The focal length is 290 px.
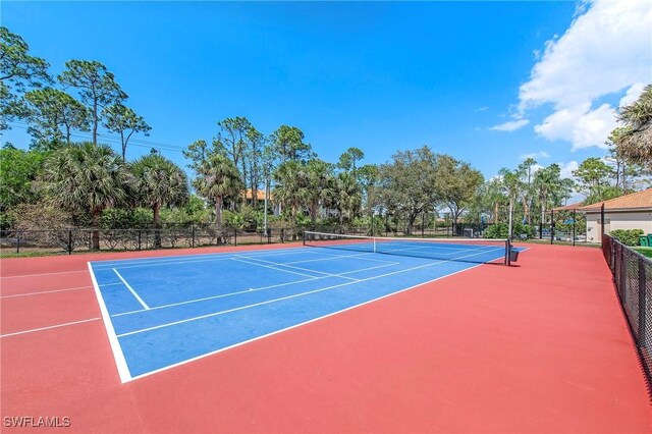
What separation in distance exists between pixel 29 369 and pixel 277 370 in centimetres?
381

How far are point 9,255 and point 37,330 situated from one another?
1743cm

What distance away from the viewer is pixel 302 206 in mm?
33438

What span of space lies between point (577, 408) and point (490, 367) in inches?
42.3

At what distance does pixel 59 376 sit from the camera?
423cm

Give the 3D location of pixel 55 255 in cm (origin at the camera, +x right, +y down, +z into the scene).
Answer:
(-1700, 240, 1836)

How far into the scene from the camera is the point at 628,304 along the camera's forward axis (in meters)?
7.30

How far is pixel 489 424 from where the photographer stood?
3.18 meters

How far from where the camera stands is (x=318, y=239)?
110ft

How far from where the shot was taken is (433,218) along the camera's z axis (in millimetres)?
54062

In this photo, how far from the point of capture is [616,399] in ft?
12.0

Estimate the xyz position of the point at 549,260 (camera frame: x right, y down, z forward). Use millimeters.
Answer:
(13467, 2608, 17594)

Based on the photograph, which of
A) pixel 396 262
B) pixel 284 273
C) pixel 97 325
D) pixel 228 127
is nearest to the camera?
pixel 97 325

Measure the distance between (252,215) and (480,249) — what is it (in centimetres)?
2799

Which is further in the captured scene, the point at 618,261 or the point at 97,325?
the point at 618,261

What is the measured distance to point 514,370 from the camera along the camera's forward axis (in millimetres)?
4352

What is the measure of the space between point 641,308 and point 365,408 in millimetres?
5496

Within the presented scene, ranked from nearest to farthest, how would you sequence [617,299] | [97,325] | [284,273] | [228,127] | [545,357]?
[545,357] < [97,325] < [617,299] < [284,273] < [228,127]

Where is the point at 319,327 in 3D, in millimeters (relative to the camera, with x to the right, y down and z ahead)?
(-138, 2312, 6109)

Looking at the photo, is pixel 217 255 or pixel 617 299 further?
pixel 217 255

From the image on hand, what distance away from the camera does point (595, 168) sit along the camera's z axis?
171ft

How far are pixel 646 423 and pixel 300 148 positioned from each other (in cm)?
5166

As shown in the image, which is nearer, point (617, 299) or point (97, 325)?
point (97, 325)
